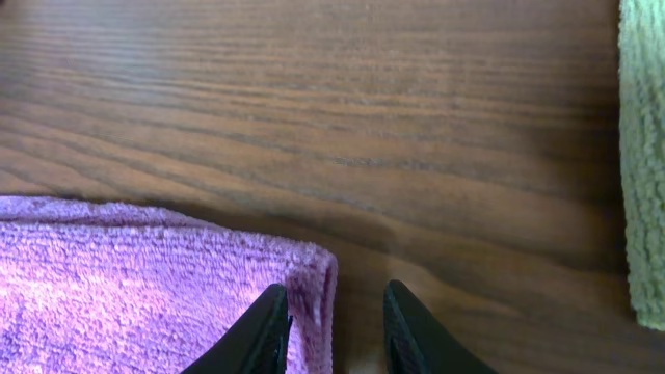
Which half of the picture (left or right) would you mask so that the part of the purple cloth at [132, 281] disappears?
left

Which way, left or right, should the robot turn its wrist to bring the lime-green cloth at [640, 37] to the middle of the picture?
right

